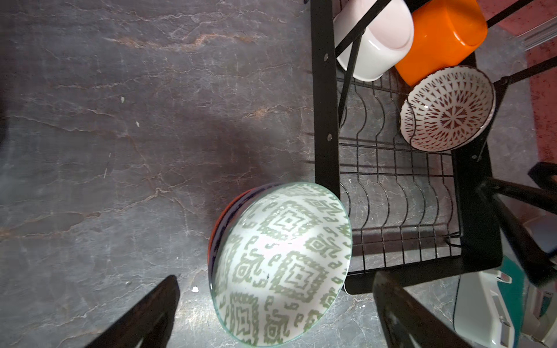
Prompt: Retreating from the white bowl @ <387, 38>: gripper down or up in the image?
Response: Down

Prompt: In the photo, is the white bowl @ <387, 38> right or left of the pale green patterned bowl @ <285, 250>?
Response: Right

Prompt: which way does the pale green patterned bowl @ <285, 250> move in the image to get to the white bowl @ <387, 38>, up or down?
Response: Up

